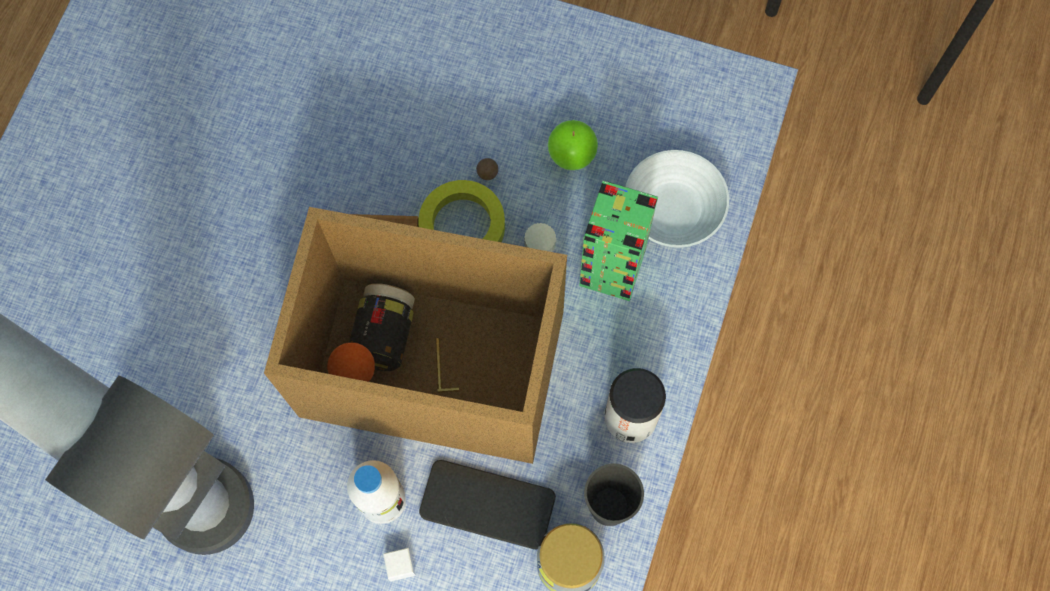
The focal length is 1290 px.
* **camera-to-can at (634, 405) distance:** 1.5m.
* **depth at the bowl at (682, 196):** 1.7m.
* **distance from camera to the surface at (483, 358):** 1.6m.
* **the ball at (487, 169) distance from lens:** 1.7m.
